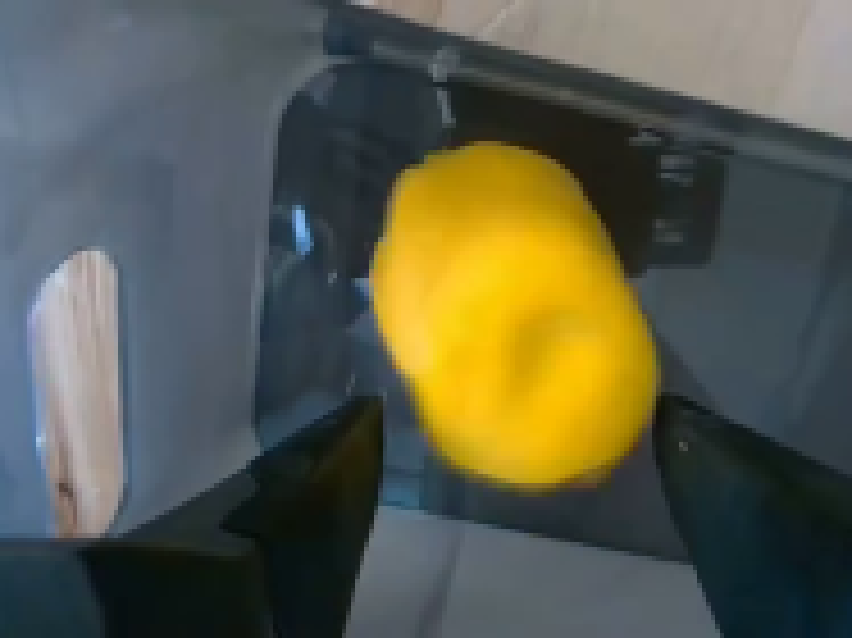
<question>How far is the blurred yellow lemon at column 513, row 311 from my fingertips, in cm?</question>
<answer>2.6</answer>
